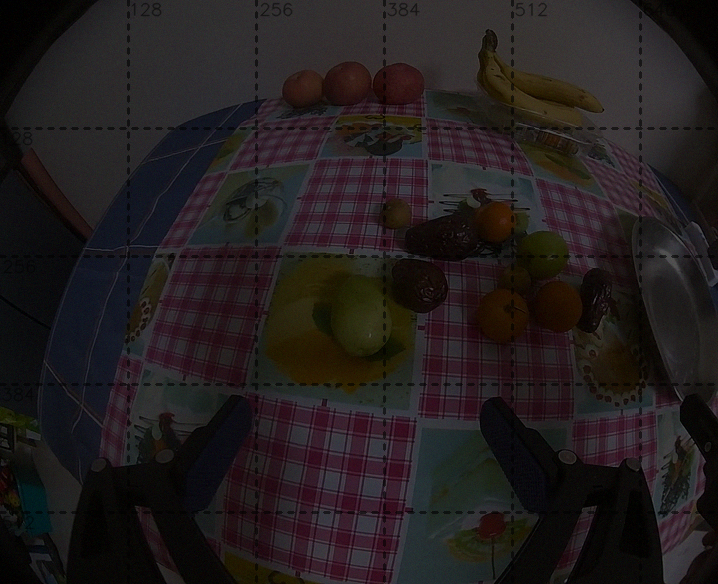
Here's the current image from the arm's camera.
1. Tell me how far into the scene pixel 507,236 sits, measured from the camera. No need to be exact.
20 cm
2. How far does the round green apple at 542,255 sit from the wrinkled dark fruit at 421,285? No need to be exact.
10 cm
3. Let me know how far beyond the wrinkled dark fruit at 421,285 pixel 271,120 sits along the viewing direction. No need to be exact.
16 cm
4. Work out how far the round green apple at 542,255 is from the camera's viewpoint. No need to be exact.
17 cm
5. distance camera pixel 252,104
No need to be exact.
39 cm
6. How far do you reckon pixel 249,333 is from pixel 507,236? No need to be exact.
22 cm
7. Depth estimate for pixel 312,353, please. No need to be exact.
19 cm
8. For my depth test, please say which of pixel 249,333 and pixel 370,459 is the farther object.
pixel 249,333
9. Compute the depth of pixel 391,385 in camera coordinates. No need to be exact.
18 cm
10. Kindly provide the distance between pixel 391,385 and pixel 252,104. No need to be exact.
55 cm
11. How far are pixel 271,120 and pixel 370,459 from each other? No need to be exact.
46 cm
